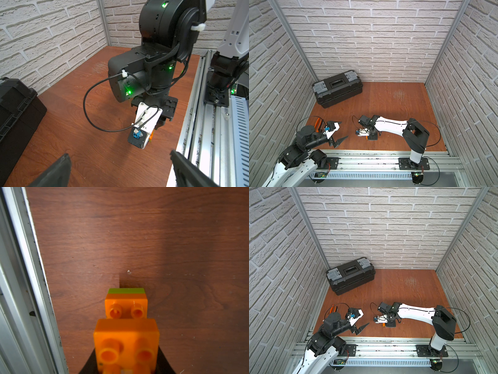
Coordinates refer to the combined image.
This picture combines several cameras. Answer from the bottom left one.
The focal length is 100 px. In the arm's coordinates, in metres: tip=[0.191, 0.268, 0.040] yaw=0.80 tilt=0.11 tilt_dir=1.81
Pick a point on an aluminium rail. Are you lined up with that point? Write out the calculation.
Aluminium rail: pixel (24, 284)
Going straight down, the gripper lands at: (127, 313)
Offset right in the image ≈ -0.118 m
Offset up in the image ≈ 0.033 m
Image right, in the arm's axes = (cos(yaw), sin(yaw)) = (cos(0.80), sin(0.80)) = (0.697, 0.717)
Image up, in the arm's axes = (-sin(yaw), cos(yaw)) = (-0.717, 0.697)
Move = offset right × image right + offset up × image up = -0.118 × (0.697, 0.717) + 0.033 × (-0.717, 0.697) = (-0.106, -0.062) m
New position = tip + move = (0.191, 0.268) + (-0.106, -0.062) = (0.085, 0.206) m
Distance to move = √((-0.106)² + (-0.062)²) = 0.123 m
Lined up (within 0.02 m)? 0.123 ≥ 0.02, so no
